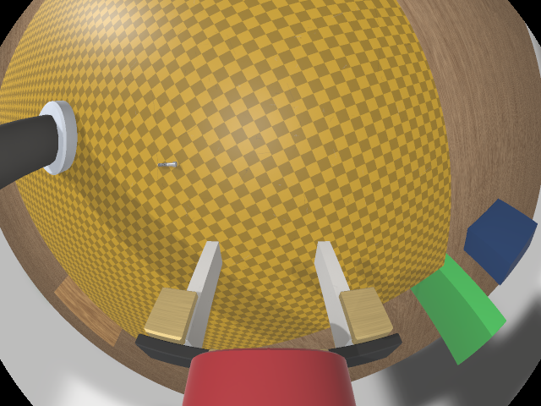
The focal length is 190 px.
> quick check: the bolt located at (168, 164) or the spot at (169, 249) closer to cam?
The bolt located at (168, 164), I think.
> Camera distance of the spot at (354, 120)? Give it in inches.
Around 5.6 in.
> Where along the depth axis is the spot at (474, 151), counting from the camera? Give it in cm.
74.3 cm or so.
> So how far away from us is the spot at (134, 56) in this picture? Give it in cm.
The spot at (134, 56) sits about 10.9 cm away.
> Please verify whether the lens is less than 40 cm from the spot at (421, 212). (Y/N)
Y.
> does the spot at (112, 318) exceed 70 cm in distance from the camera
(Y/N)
N.
